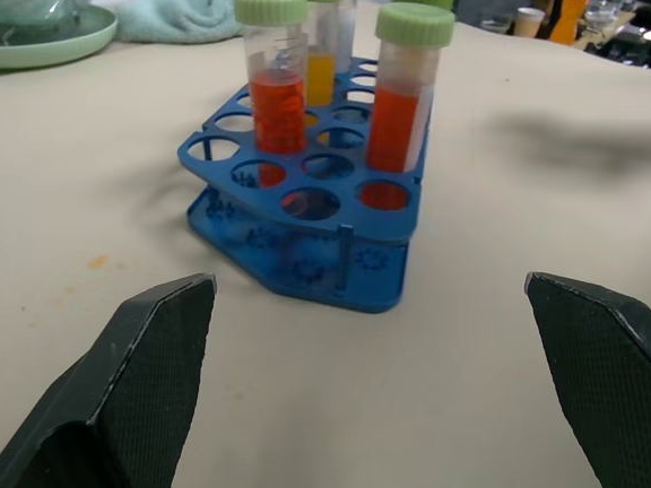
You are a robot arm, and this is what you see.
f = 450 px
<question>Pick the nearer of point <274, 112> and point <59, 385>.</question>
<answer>point <59, 385></answer>
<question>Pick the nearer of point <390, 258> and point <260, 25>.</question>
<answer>point <260, 25></answer>
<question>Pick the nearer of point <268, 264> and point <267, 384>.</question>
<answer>point <267, 384></answer>
